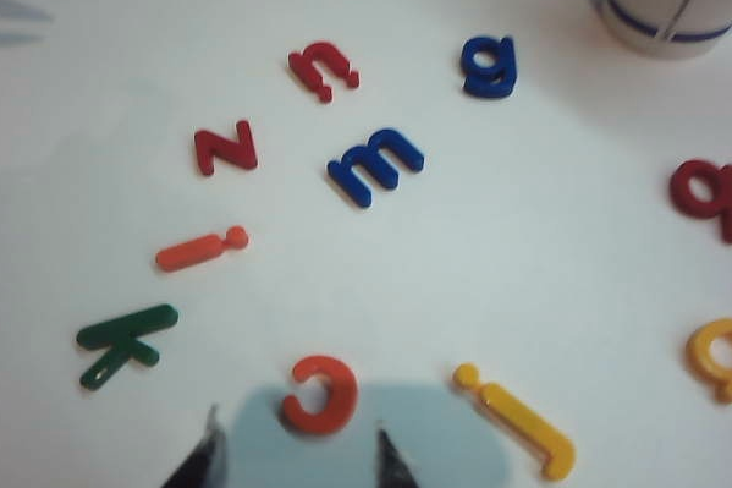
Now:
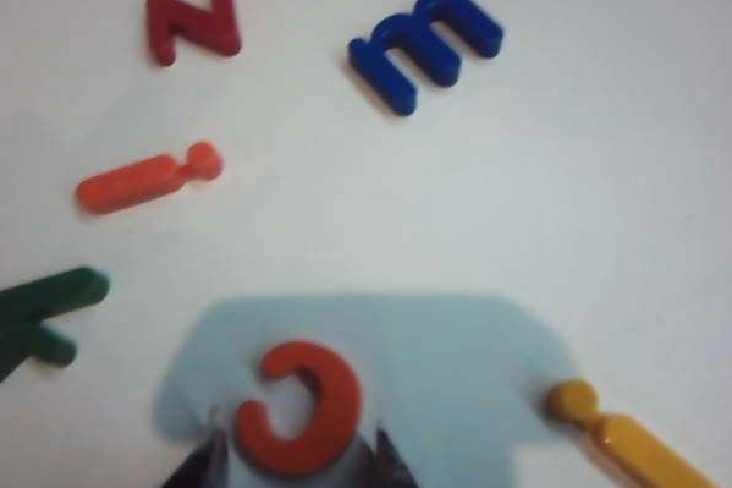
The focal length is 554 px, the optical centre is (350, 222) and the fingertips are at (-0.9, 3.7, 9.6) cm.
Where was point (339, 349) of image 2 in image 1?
[341, 359]
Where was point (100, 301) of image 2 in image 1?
[173, 326]
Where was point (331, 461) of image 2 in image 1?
[340, 426]
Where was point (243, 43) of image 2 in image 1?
[259, 161]
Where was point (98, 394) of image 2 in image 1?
[176, 383]
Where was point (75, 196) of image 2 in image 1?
[154, 260]
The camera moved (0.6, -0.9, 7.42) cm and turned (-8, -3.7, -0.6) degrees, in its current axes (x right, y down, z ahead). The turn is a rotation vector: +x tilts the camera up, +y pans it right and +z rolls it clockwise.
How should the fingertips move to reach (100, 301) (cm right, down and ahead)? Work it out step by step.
In image 1: (173, 326)
Lens distortion: small
Corrected for the turn = (173, 326) rotated by (8, 3.7, 0.6) degrees = (214, 245)
Shift in x = 214 - 100 = 114 px
Pixels from centre = 214 - 350 = -136 px
Depth = (focal length × move right - pixels from centre × move ahead) / shift = (554 × 0.6 - (-136) × 7.42) / 114 = (332.4 - (-1009.12)) / 114 = 1341.52 / 114 = 11.8 cm
Right of the camera = (x - centre x) × depth / focal length = (100 - 350) × 11.8 / 554 = -5.3 cm
Down from the camera = (y - centre y) × depth / focal length = (301 - 222) × 11.8 / 554 = 1.7 cm
Offset = (right, down, depth) - fingertips = (-5.3, 1.7, 11.8) - (-0.9, 3.7, 9.6) = (-4.4, -2.0, 2.2) cm
Between the fingers? no
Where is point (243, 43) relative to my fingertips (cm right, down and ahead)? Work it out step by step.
In image 1: (259, 161)
Lens distortion: small
Corrected for the turn = (259, 161) rotated by (8, 3.7, 0.6) degrees = (295, 81)
Shift in x = 295 - 243 = 52 px
Pixels from centre = 295 - 350 = -55 px
Depth = (focal length × move right - pixels from centre × move ahead) / shift = (554 × 0.6 - (-55) × 7.42) / 52 = (332.4 - (-408.1)) / 52 = 740.5 / 52 = 14.2 cm
Right of the camera = (x - centre x) × depth / focal length = (243 - 350) × 14.2 / 554 = -2.7 cm
Down from the camera = (y - centre y) × depth / focal length = (43 - 222) × 14.2 / 554 = -4.6 cm
Offset = (right, down, depth) - fingertips = (-2.7, -4.6, 14.2) - (-0.9, 3.7, 9.6) = (-1.8, -8.3, 4.6) cm
Between the fingers? no
